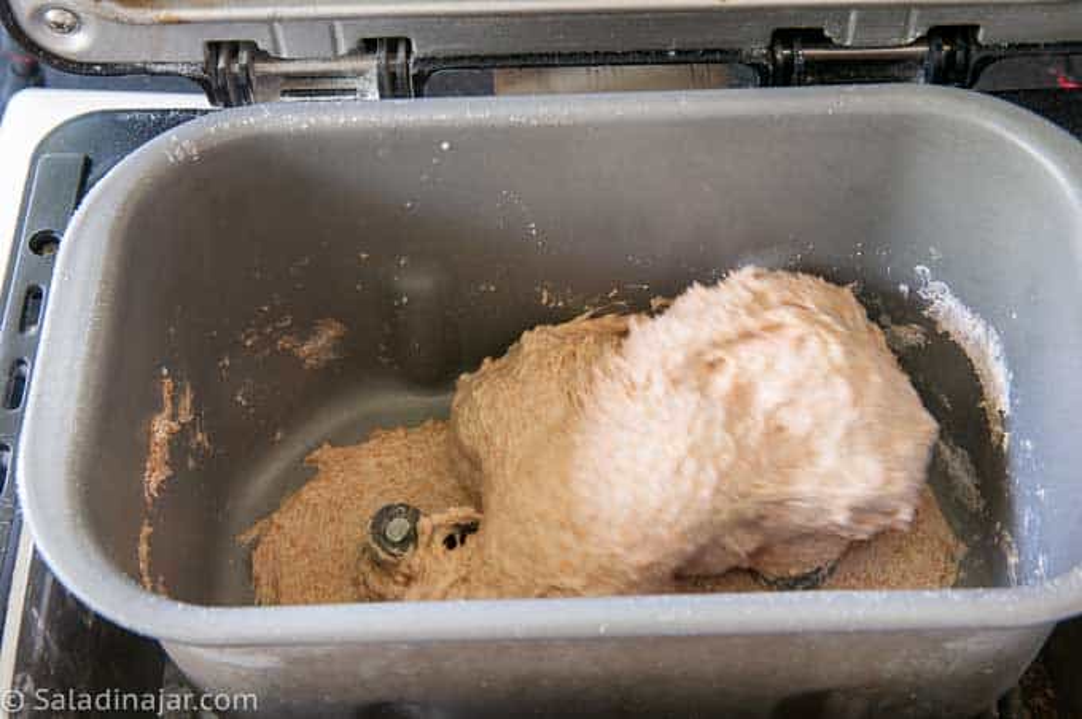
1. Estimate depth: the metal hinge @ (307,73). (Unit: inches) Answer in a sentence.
Its depth is about 17.3 inches.
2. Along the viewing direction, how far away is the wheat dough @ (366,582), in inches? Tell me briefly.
Maybe 17.2 inches.
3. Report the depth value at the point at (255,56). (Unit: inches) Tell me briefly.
Approximately 17.3 inches.
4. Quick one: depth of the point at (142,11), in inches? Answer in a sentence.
It's about 16.9 inches away.
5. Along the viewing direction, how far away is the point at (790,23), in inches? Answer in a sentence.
I'd say 17.1 inches.
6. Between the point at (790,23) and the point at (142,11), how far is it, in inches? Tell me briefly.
Around 6.5 inches.
